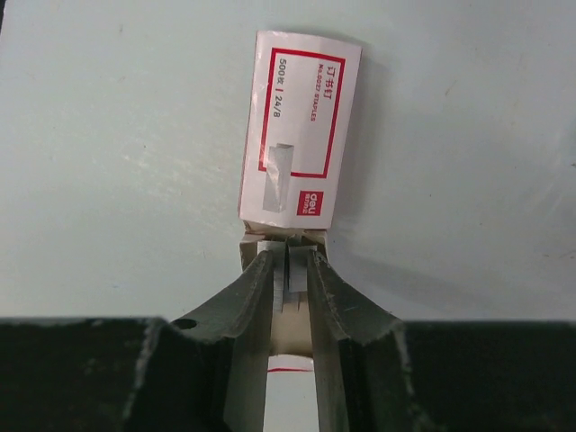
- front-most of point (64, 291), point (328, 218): point (328, 218)
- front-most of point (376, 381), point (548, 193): point (376, 381)
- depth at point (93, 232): 16.2 centimeters
